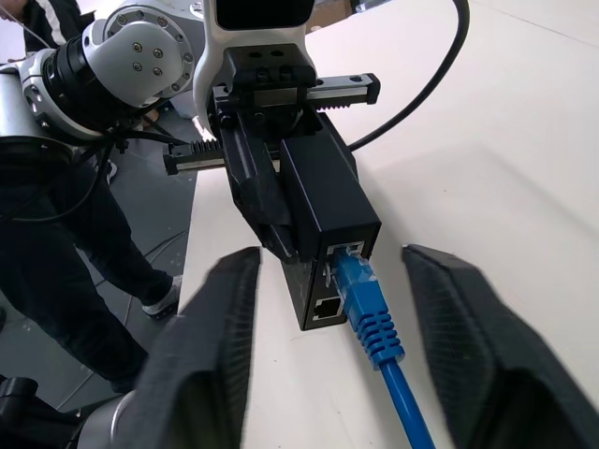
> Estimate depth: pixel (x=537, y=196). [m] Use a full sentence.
Pixel (x=537, y=196) lies at roughly 0.224 meters from the camera.
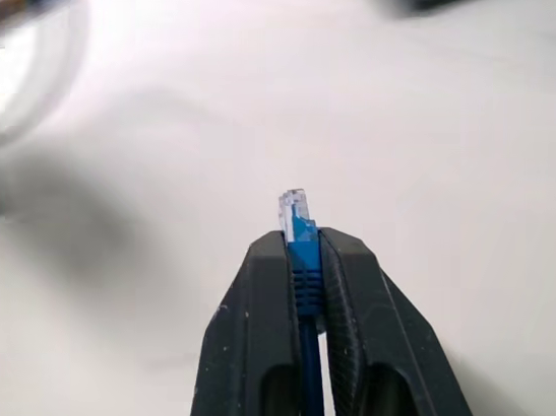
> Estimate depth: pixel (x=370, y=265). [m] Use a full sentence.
Pixel (x=370, y=265) lies at roughly 0.077 meters from the camera.
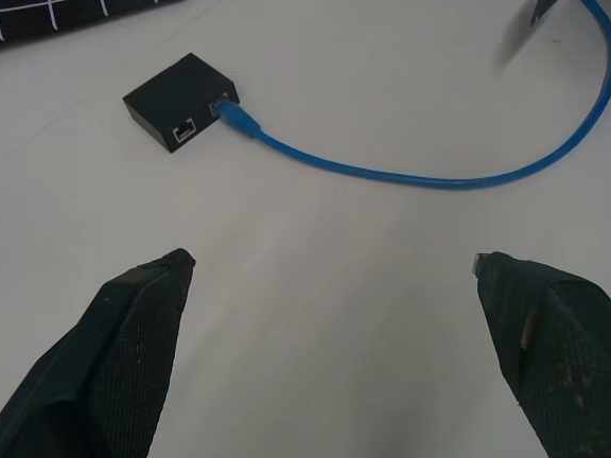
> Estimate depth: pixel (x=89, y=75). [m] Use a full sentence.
Pixel (x=89, y=75) lies at roughly 0.289 meters from the camera.
